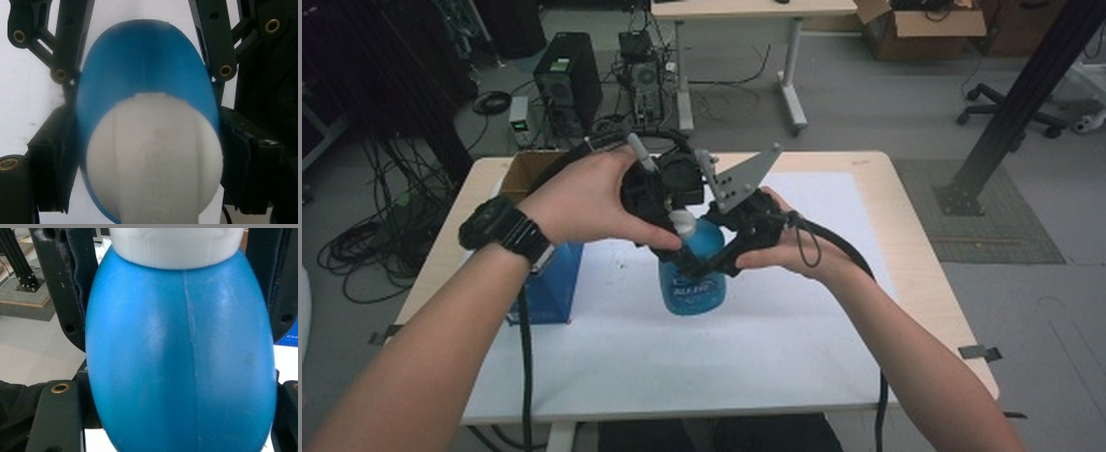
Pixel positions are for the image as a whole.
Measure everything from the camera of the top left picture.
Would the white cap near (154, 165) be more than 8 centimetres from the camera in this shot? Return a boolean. false
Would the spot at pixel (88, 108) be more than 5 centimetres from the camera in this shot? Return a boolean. true
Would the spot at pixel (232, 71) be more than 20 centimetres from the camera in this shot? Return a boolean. false
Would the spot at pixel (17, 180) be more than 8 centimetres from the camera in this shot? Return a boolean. false
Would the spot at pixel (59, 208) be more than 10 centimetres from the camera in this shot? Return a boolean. false
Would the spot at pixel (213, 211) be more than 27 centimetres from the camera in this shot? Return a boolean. true
